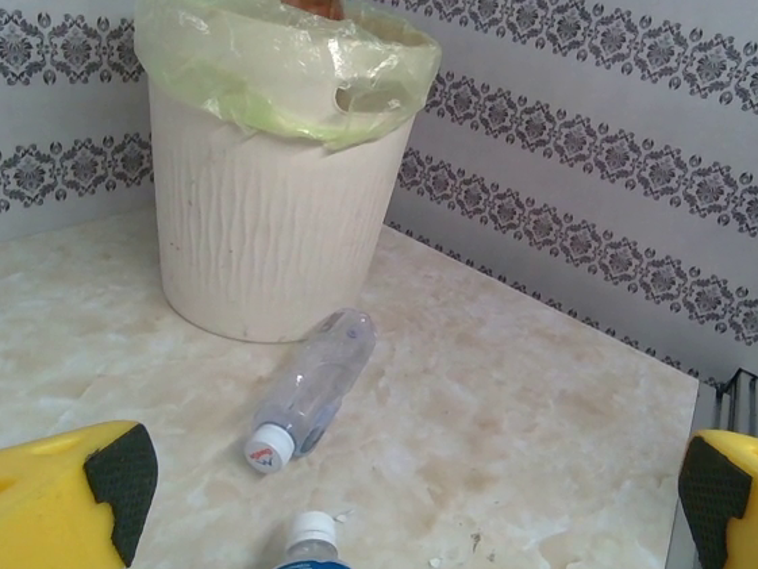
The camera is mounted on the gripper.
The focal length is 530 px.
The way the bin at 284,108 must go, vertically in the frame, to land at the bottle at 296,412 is down.
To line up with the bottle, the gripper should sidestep left.
